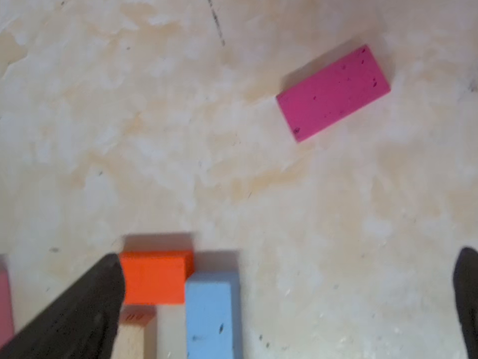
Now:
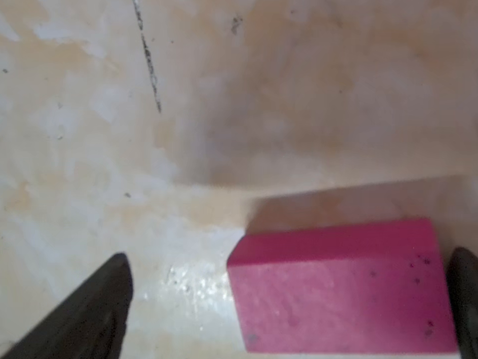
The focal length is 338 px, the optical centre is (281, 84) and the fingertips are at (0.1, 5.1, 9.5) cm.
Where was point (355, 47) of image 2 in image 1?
out of view
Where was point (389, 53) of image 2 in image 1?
out of view
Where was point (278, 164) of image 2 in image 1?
[290, 53]
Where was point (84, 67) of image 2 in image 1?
[179, 33]
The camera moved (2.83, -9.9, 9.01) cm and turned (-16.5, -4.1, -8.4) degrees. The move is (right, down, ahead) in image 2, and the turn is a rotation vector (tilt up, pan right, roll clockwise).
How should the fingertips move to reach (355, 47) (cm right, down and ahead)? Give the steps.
Match in image 1: out of view, so can't triangulate
Depth by eye ≈ 9.7 cm
Right of the camera = (x − centre x) × depth ÷ focal length = (355 − 281) × 9.7 ÷ 338 = 2.1 cm
Down from the camera = (y − centre y) × depth ÷ focal length = (47 − 84) × 9.7 ÷ 338 = -1.1 cm
Offset = (right, down, depth) − fingertips = (2.1, -1.1, 9.7) − (0.1, 5.1, 9.5) = (2.0, -6.2, 0.2) cm
Between the fingers? no
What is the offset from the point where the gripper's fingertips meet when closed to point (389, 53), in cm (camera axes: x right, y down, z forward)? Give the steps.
Match in image 1: out of view, so can't triangulate
Depth by eye ≈ 9.5 cm
Right of the camera = (x − centre x) × depth ÷ focal length = (389 − 281) × 9.5 ÷ 338 = 3.0 cm
Down from the camera = (y − centre y) × depth ÷ focal length = (53 − 84) × 9.5 ÷ 338 = -0.9 cm
Offset = (right, down, depth) − fingertips = (3.0, -0.9, 9.5) − (0.1, 5.1, 9.5) = (2.9, -6.0, 0.0) cm
Between the fingers? no
